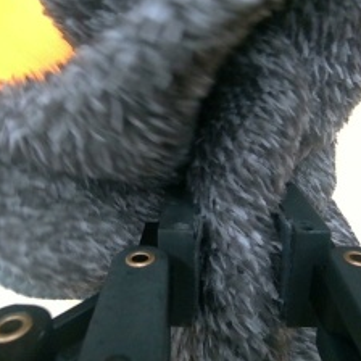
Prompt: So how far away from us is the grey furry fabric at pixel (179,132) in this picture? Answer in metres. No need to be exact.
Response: 0.08

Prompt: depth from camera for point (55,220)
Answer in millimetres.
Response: 91

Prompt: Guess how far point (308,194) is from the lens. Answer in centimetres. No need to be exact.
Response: 10

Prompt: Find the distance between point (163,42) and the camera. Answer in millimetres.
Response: 68

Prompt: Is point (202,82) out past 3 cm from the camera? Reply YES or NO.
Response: YES

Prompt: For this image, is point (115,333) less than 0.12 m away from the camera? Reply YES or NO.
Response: YES

